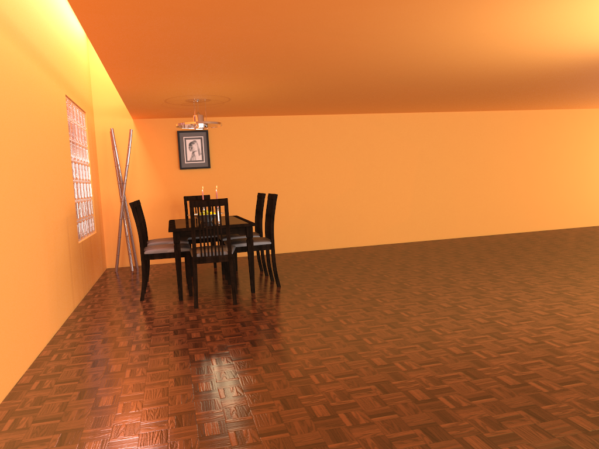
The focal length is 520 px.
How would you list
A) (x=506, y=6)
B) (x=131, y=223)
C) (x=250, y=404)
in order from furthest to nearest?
(x=131, y=223) → (x=506, y=6) → (x=250, y=404)

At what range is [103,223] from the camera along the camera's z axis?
6.01 m

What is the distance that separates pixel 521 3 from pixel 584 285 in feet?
7.54

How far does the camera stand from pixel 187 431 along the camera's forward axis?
192 cm

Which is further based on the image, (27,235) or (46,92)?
(46,92)

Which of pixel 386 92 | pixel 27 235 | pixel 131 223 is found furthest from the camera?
pixel 131 223

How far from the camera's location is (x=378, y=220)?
269 inches

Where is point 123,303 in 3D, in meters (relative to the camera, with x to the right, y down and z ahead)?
(-1.41, 0.63, 4.15)

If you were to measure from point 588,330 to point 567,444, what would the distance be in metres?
1.37

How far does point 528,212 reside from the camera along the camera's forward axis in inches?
290

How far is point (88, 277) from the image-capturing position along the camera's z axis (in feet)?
15.5

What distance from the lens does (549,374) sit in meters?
2.26

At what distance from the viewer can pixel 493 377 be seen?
2.26 m

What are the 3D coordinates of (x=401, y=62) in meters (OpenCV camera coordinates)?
(0.74, -1.18, 3.77)

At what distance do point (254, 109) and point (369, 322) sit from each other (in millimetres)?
3303

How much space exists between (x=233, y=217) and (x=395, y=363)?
296cm

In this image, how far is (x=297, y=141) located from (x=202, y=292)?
2.75 m

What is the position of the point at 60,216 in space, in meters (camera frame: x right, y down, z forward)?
(-1.73, -0.06, 3.76)

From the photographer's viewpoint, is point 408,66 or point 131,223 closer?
point 408,66

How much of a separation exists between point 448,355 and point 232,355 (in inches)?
43.4

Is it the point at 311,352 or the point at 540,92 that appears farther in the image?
the point at 540,92

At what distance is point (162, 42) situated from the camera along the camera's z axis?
2914 mm

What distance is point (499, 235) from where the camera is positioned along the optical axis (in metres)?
7.18
